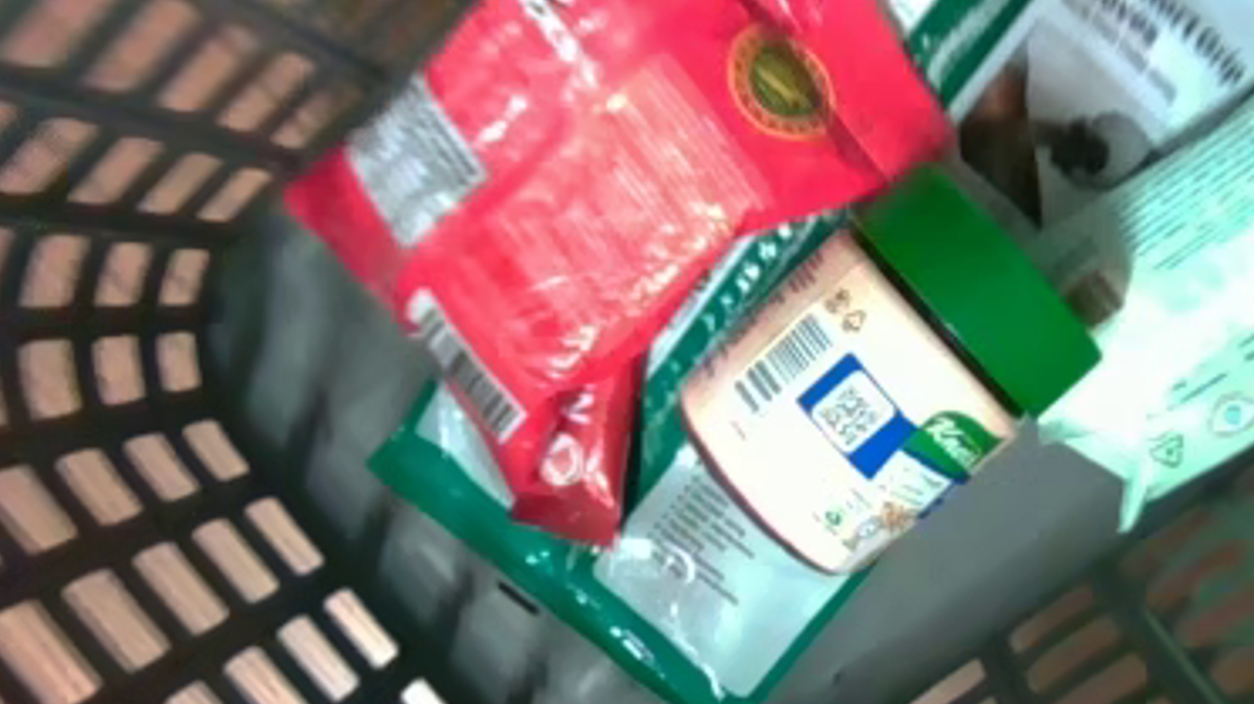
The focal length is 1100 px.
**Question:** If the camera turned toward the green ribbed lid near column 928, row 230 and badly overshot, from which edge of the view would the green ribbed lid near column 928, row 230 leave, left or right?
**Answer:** Left.

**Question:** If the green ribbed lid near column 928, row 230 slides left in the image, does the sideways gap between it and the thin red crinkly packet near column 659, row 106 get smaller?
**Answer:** Yes.

